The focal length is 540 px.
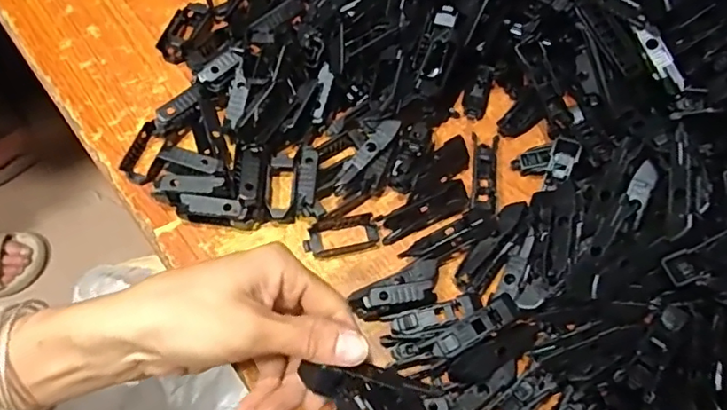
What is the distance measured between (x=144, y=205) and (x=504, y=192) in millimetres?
259

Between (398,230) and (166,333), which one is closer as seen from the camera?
(166,333)

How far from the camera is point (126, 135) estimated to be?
0.402 m

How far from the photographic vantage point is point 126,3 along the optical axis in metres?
0.453

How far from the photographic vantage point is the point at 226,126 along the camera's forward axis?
0.391m

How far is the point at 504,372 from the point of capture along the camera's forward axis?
1.089 ft

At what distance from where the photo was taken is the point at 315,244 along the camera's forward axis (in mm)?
381

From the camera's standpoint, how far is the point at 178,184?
1.197ft

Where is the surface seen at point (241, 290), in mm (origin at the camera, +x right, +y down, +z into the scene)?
(-55, 38, 244)

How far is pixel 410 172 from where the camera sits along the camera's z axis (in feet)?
1.238

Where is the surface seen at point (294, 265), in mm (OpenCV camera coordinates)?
(-33, 29, 260)

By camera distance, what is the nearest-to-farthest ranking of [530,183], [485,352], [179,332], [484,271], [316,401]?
[179,332], [316,401], [485,352], [484,271], [530,183]

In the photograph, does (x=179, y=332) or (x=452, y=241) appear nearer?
(x=179, y=332)

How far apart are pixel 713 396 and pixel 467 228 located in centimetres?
16.6

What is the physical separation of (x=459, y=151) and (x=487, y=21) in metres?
0.095

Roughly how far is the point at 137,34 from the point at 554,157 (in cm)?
33.9

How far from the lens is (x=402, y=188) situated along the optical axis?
398mm

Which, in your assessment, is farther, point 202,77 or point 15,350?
point 202,77

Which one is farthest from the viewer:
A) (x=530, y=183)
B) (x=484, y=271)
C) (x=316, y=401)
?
(x=530, y=183)

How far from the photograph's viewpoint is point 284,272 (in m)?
0.256

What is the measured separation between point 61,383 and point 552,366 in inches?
10.47

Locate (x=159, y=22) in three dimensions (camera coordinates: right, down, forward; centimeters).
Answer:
(-16.7, -14.9, 44.5)

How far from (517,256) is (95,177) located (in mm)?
927
